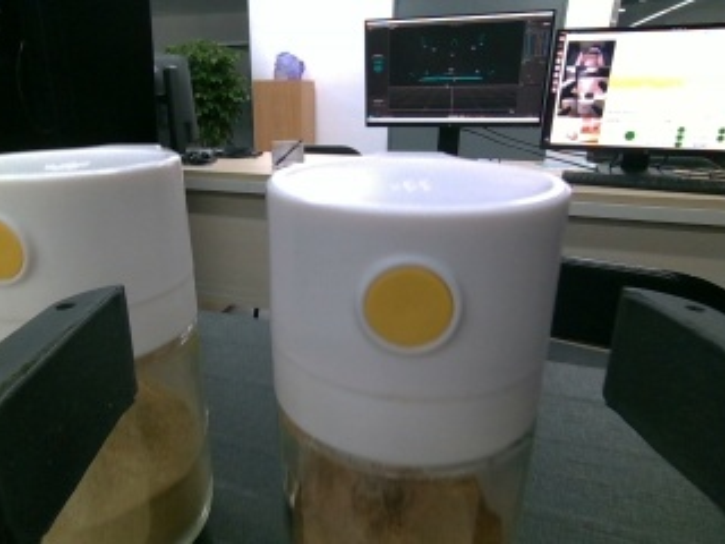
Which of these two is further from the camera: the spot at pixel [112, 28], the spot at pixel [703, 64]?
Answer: Checking the spot at pixel [112, 28] against the spot at pixel [703, 64], the farther from the camera turns out to be the spot at pixel [703, 64].
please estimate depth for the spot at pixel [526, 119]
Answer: The camera sees the spot at pixel [526, 119] at a depth of 166.5 cm.
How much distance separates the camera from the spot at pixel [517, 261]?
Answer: The z-distance from the camera to the spot at pixel [517, 261] is 8.1 cm.
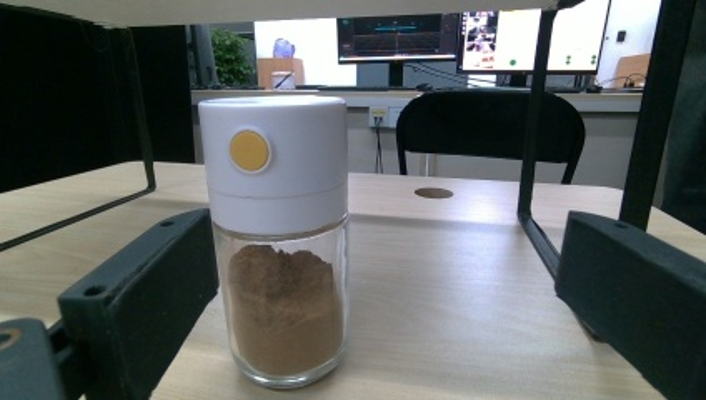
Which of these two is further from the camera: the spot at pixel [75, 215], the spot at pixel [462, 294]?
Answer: Checking the spot at pixel [75, 215] against the spot at pixel [462, 294], the farther from the camera turns out to be the spot at pixel [75, 215].
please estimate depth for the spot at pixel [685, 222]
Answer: The camera sees the spot at pixel [685, 222] at a depth of 109.6 cm.
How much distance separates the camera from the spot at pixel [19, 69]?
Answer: The z-distance from the camera to the spot at pixel [19, 69] is 119.6 cm.
